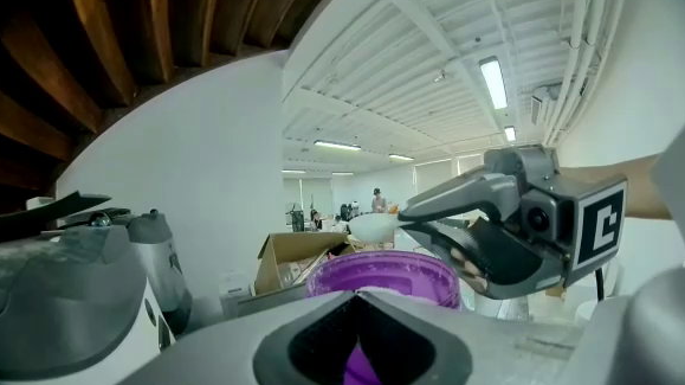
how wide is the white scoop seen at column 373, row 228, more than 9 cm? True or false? false
